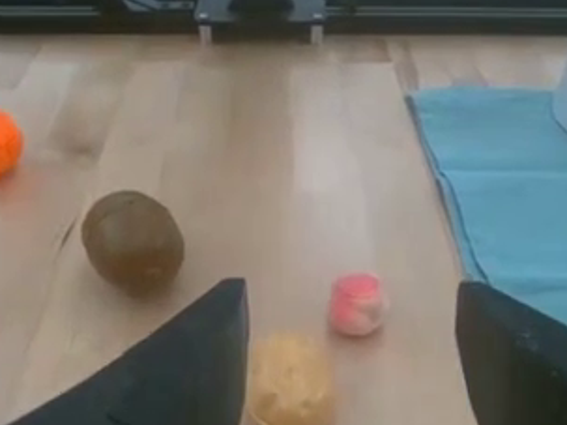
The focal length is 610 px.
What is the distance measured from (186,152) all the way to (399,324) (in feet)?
0.69

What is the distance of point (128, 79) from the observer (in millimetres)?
539

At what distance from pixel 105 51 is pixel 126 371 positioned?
0.56m

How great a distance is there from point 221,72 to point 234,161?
0.446 ft

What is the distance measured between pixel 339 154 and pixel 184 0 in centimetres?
27.5

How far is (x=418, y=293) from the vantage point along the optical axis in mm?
352

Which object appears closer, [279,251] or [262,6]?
[279,251]

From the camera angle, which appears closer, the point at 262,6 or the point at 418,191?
the point at 418,191

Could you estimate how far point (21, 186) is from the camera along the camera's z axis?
1.398 feet

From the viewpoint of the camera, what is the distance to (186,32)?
1.997ft

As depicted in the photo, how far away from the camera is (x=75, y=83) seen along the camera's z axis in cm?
53.3

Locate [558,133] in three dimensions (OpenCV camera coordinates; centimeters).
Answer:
(21.6, -6.2, 47.2)

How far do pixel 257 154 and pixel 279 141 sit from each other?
0.078ft

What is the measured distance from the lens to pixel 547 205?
40.6cm

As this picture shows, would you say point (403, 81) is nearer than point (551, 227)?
No

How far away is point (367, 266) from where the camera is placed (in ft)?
1.21

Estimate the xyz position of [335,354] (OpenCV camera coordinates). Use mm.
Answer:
(28, 75, 319)

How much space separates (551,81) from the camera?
53.8 cm

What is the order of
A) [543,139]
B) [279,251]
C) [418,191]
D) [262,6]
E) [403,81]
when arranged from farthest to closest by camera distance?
[262,6], [403,81], [543,139], [418,191], [279,251]

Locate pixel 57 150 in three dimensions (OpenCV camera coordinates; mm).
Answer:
(-168, -46, 457)

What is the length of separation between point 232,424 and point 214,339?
18 millimetres

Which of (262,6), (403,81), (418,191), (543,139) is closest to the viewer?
(418,191)

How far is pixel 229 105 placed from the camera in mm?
507
